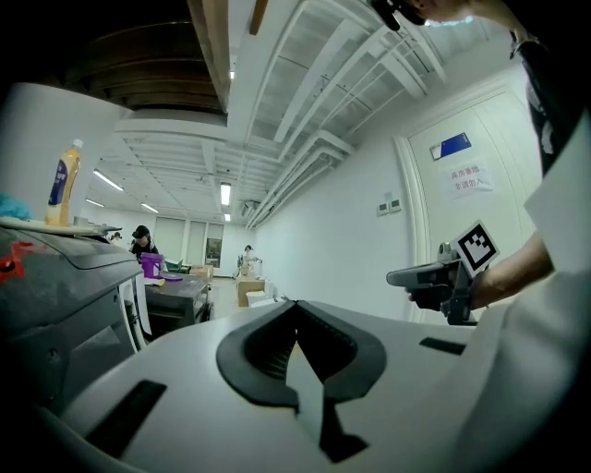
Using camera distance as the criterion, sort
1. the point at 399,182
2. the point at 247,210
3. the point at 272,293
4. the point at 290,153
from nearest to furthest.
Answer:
the point at 399,182, the point at 290,153, the point at 272,293, the point at 247,210

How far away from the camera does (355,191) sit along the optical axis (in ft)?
4.56

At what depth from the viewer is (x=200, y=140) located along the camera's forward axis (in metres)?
1.40

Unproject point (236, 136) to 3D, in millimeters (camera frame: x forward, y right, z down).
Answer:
(1353, -663, -1144)

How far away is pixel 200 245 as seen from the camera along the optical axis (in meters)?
4.49

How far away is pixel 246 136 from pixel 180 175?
2273 millimetres

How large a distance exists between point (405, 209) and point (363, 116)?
1162 millimetres

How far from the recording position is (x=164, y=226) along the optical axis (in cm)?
401.5

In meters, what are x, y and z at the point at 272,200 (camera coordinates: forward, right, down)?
(3.002, -0.472, -0.753)

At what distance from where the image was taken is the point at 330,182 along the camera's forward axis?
1.80m

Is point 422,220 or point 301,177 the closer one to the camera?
point 422,220

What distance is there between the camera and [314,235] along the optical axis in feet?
6.68

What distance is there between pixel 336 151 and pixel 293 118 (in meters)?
0.61

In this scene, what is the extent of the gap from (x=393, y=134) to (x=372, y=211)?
75.5 centimetres

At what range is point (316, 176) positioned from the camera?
2.14m

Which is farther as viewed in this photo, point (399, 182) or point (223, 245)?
point (223, 245)

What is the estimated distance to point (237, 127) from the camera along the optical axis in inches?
47.92
